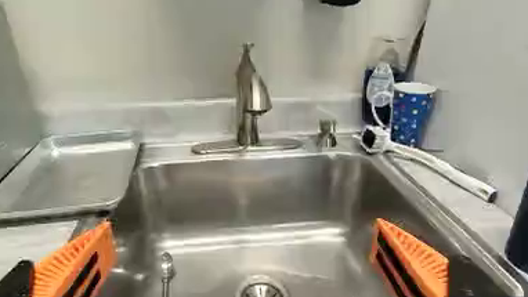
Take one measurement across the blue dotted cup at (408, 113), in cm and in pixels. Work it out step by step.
Actual size ≈ 8.0 cm
Endpoints: (392, 111), (430, 116)
Apparent size = √((430 - 392)² + (116 - 111)²) = 38 px
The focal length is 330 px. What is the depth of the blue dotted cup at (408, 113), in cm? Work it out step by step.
Depth = focal length · actual size / apparent size = 330 · 8.0 / 38 = 69.5 cm
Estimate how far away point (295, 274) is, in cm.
71.7
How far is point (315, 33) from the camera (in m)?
0.797
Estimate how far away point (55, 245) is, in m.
0.497
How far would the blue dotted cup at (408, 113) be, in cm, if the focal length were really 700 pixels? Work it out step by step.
Depth = focal length · actual size / apparent size = 700 · 8.0 / 38 = 147.4 cm
